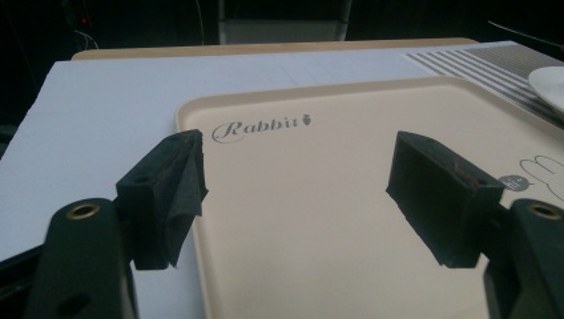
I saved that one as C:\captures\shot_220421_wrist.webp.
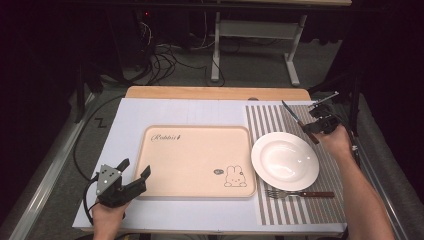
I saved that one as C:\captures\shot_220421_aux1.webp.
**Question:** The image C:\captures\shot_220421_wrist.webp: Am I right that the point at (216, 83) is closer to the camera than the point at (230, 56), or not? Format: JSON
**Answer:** {"answer": true}

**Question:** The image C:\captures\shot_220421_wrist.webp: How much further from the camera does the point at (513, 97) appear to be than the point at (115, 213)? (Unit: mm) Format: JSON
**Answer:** {"answer_mm": 321}

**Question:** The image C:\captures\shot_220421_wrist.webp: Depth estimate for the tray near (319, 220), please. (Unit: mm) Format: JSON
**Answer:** {"answer_mm": 203}

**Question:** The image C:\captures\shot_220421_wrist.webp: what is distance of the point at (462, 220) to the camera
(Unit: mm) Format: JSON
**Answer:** {"answer_mm": 73}

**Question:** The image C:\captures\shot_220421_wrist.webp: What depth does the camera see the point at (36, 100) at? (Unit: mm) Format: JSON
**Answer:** {"answer_mm": 298}

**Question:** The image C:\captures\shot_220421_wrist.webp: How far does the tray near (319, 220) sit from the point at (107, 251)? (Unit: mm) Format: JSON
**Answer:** {"answer_mm": 159}

